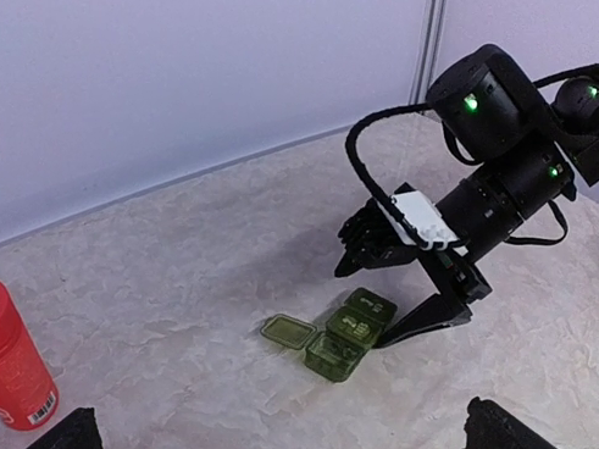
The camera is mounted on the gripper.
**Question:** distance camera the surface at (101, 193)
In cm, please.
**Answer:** 50 centimeters

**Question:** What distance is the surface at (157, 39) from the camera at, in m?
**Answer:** 0.46 meters

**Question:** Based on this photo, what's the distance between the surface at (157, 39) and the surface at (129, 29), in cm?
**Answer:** 4 centimeters

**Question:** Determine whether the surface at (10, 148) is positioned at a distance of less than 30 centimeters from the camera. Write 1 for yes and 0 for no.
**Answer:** 0

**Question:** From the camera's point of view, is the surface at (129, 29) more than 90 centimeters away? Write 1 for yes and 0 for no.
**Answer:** 0

